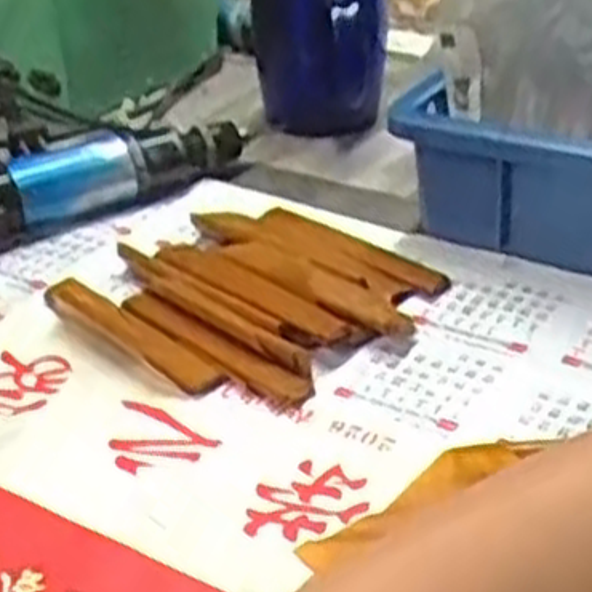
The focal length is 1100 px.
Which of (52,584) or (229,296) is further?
(229,296)

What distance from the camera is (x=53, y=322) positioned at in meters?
0.568

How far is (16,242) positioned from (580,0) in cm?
33.8

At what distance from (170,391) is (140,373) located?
21 mm

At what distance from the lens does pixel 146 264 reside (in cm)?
59.6

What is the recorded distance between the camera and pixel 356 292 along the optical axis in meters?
0.555

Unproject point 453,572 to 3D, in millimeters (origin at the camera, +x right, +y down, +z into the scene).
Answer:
(42, 73, 288)

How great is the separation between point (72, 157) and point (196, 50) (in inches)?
10.66

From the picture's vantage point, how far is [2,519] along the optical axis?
44.4cm

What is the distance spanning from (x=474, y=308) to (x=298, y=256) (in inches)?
3.74

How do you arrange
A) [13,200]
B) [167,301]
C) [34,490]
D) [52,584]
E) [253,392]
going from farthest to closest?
1. [13,200]
2. [167,301]
3. [253,392]
4. [34,490]
5. [52,584]

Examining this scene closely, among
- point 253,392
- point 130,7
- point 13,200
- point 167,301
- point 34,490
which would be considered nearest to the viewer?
point 34,490

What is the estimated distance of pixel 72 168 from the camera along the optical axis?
65.0 centimetres

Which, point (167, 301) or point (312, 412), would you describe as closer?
point (312, 412)

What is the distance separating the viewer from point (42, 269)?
630 millimetres

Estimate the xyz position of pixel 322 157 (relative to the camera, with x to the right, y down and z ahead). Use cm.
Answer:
(1.8, -9.3, 76.6)

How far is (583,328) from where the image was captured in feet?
1.782

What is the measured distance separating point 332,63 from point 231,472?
35.2 cm

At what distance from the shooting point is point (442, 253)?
2.007 ft

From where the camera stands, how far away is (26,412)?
20.05 inches

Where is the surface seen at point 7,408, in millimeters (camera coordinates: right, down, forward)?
(-135, 53, 514)

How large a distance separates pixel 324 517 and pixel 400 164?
12.96 inches
